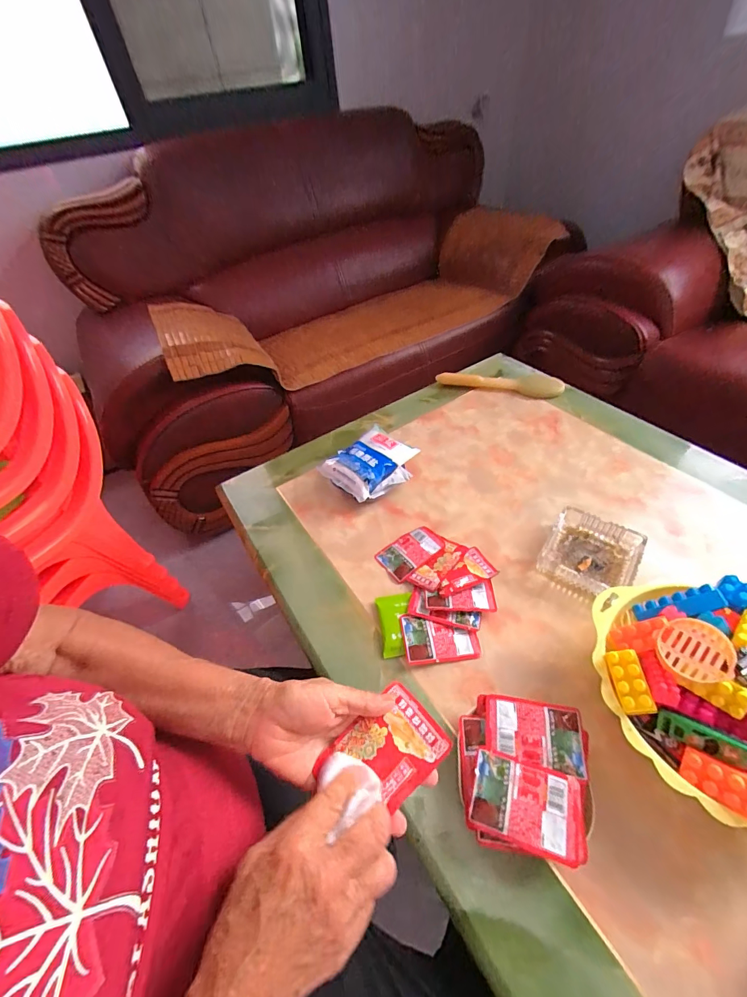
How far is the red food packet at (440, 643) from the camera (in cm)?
52.9
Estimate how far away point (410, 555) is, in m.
0.62
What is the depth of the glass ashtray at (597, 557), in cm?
58.1
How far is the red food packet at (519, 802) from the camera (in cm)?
38.3
